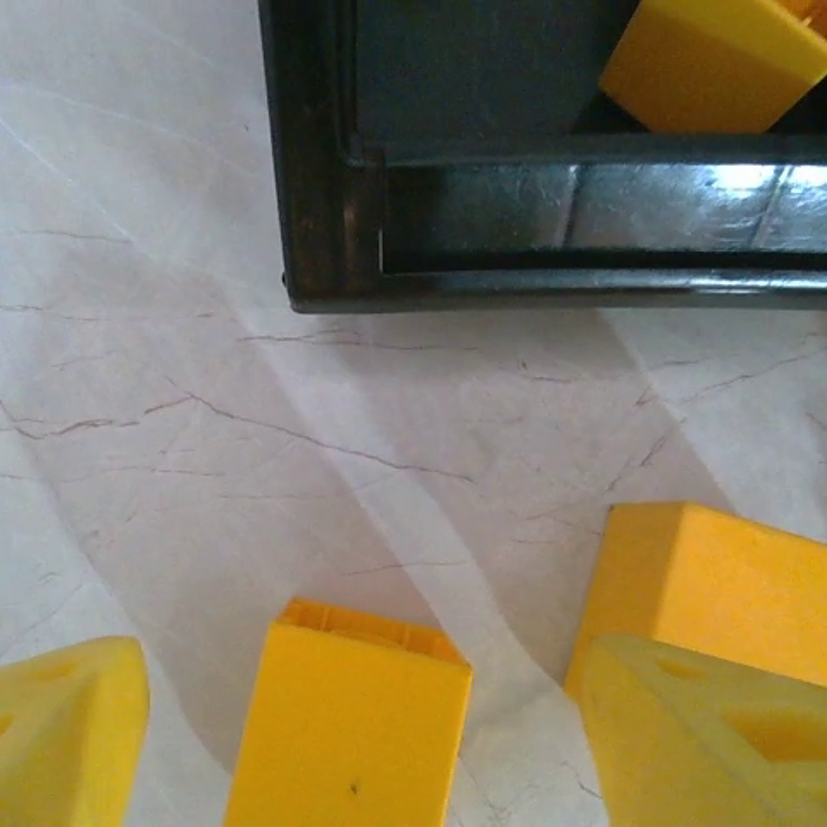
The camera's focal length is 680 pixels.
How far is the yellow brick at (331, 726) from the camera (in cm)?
9.9
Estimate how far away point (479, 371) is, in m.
0.139
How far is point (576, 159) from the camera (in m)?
0.097
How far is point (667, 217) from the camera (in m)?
0.102
